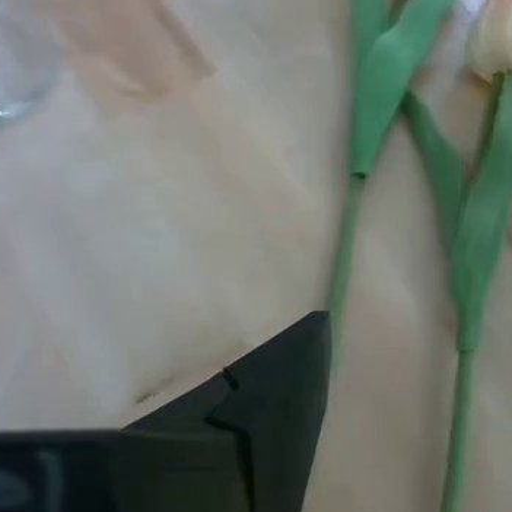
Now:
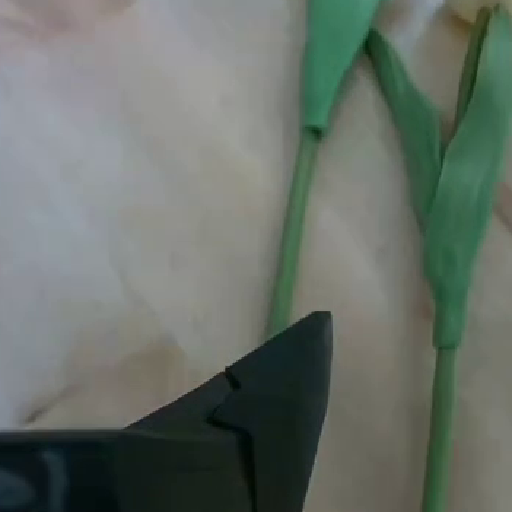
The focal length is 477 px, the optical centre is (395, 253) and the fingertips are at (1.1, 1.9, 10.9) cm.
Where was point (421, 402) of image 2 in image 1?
[444, 400]
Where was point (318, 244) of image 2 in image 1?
[362, 268]
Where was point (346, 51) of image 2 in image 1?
[386, 110]
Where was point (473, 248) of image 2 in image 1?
[489, 270]
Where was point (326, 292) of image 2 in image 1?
[367, 308]
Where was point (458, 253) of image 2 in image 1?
[478, 274]
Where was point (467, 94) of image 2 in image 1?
[485, 144]
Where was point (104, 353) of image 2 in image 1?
[196, 351]
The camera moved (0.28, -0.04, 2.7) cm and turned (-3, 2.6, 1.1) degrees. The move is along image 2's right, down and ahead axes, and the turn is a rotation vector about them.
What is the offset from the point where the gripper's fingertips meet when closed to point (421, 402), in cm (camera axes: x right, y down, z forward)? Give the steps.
In image 1: (444, 400)
Lens distortion: small
With the camera's turn undone = (444, 400) rotated by (3, -2.6, -1.1) degrees = (424, 372)
Disparity in y = 372 - 402 = -30 px
Pixels from centre = 372 - 253 = 119 px
Depth = (focal length * move down - pixels from centre * move ahead) / disparity = (477 * (-0.04) - 119 * 2.7) / (-30) = (-19.08 - 321.3) / (-30) = -340.38 / (-30) = 11.3 cm
Right of the camera = (x - centre x) * depth / focal length = (421 - 395) * 11.3 / 477 = 0.6 cm
Down from the camera = (y - centre y) * depth / focal length = (402 - 253) * 11.3 / 477 = 3.5 cm
From the fingertips = (right, down, depth) - fingertips = (0.6, 3.5, 11.3) - (1.1, 1.9, 10.9) = (-0.5, 1.6, 0.4) cm
Between the fingers? maybe
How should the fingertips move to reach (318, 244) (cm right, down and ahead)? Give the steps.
In image 1: (362, 268)
Lens distortion: small
With the camera's turn undone = (362, 268) rotated by (3, -2.6, -1.1) degrees = (340, 244)
Disparity in x = 340 - 318 = 22 px
Pixels from centre = 340 - 395 = -55 px
Depth = (focal length * move right - pixels from centre * move ahead) / disparity = (477 * 0.28 - (-55) * 2.7) / 22 = (133.56 - (-148.5)) / 22 = 282.06 / 22 = 12.8 cm
Right of the camera = (x - centre x) * depth / focal length = (318 - 395) * 12.8 / 477 = -2.1 cm
Down from the camera = (y - centre y) * depth / focal length = (244 - 253) * 12.8 / 477 = -0.2 cm
From the fingertips = (right, down, depth) - fingertips = (-2.1, -0.2, 12.8) - (1.1, 1.9, 10.9) = (-3.2, -2.1, 1.9) cm
Between the fingers? no
